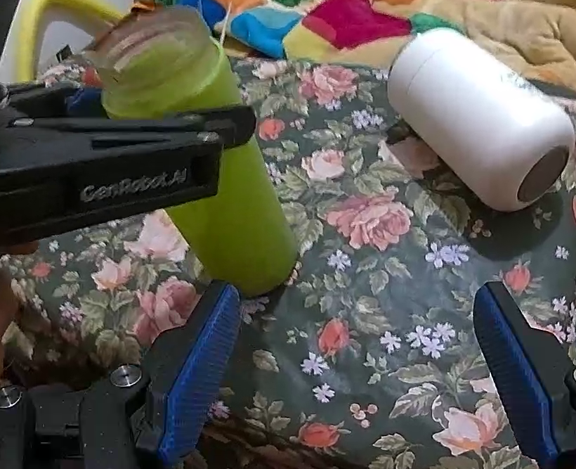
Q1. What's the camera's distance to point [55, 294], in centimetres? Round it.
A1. Depth: 33 cm.

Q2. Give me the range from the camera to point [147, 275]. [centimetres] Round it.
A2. 32 cm, roughly.

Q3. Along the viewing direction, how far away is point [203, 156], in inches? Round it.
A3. 5 in from the camera.

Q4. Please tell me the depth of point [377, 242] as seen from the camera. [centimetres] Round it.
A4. It's 30 cm away.

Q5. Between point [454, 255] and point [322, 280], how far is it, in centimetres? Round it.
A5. Around 9 cm.

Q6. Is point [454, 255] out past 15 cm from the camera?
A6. Yes

